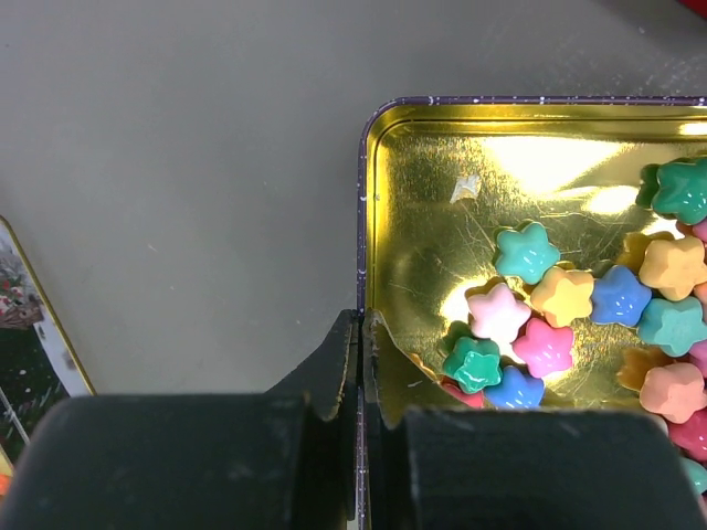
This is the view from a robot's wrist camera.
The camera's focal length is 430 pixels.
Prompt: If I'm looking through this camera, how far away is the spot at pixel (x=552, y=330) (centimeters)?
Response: 17.3cm

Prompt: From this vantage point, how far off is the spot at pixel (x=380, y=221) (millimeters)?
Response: 174mm

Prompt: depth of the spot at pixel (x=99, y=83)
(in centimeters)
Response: 21.3cm

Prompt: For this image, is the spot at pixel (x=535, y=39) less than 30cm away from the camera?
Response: Yes

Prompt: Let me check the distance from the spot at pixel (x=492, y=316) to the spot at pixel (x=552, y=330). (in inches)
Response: 1.0in

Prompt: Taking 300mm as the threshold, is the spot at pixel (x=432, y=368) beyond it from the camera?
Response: No

